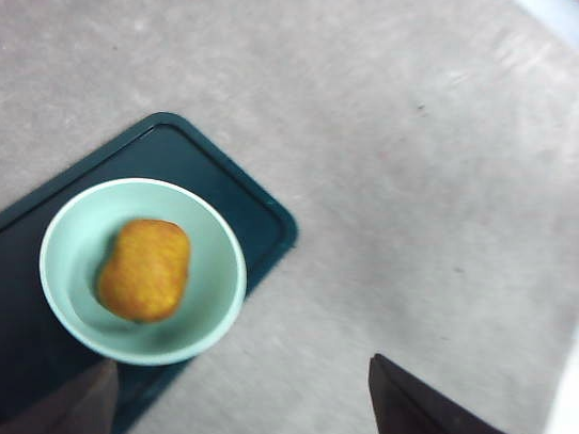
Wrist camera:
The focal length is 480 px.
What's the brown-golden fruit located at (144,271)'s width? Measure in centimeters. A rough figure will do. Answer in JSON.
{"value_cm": 5}
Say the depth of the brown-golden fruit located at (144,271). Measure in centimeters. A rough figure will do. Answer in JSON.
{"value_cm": 30}
